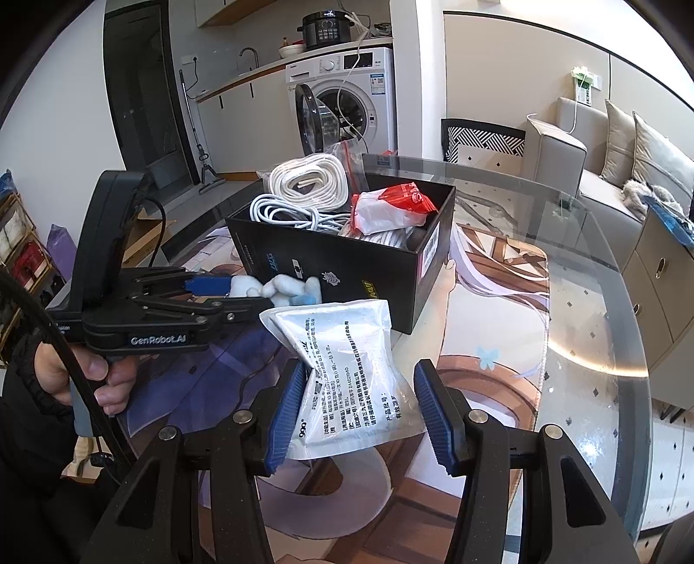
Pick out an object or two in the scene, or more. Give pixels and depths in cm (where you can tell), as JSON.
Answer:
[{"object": "box", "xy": [347, 269], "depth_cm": 17.9}, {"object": "round glass table", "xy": [599, 347]}, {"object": "plush toy", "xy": [286, 289], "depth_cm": 19.7}, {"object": "white printed packet", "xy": [347, 373], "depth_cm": 11.6}, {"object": "washing machine", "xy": [347, 100], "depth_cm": 103.4}]

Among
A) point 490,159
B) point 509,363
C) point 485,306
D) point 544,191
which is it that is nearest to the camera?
point 509,363

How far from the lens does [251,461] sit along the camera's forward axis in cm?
5.9

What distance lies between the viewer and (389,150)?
3.751 ft

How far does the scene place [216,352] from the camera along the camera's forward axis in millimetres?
197

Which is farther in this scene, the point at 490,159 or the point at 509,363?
the point at 490,159

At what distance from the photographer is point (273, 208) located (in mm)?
216

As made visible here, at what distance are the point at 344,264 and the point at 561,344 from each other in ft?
2.637

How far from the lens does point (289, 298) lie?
199 mm

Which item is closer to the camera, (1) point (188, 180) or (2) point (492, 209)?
(2) point (492, 209)

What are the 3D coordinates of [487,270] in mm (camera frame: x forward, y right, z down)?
(239, 126, -30)

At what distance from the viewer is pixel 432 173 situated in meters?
0.505

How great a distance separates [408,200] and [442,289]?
86 millimetres

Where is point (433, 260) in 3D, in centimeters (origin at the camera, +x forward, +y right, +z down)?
(19.2, 5.5, -3.0)

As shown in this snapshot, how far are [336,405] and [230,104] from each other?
2.196 metres

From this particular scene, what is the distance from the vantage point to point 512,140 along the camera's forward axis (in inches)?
47.04

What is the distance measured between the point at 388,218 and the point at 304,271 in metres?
0.076

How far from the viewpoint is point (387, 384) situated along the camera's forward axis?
0.114 meters
